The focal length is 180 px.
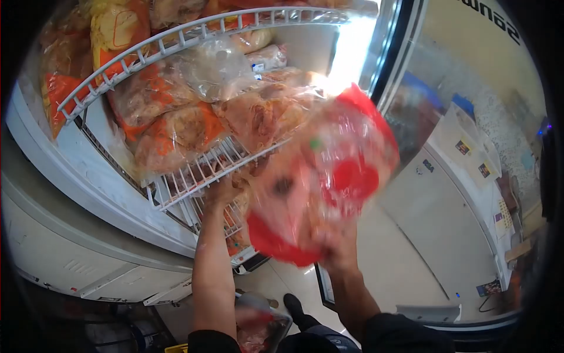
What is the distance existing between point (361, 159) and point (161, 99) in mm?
334

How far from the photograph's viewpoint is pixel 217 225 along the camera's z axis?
0.355 m

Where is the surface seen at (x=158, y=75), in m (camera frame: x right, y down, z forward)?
(-0.214, -0.177, 0.235)

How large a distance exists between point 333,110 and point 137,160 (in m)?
0.349

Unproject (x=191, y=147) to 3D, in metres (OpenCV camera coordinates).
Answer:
(-0.162, -0.052, 0.312)

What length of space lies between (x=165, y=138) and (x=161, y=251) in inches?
10.86

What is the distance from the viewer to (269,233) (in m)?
0.176

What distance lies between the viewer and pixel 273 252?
6.91 inches

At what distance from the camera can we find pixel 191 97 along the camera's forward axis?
29.2 centimetres

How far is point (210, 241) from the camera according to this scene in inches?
12.41

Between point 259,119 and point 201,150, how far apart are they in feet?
0.407

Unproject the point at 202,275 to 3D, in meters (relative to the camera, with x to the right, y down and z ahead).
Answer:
(-0.125, 0.166, 0.248)

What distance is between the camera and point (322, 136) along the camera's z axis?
199 millimetres

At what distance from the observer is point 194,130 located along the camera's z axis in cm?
31.1

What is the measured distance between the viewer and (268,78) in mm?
369

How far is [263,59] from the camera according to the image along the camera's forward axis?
399 mm

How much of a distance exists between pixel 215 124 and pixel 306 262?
0.932ft
